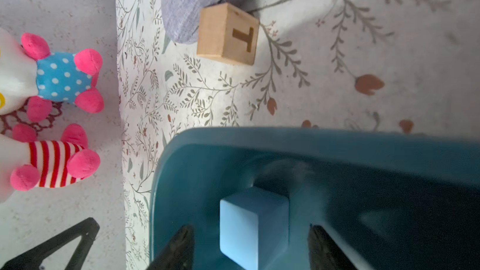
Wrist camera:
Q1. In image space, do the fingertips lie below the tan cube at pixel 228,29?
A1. Yes.

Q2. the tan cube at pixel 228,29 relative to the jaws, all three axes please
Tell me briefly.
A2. Approximately 1.5 cm to the left, 8.3 cm up and 7.1 cm forward.

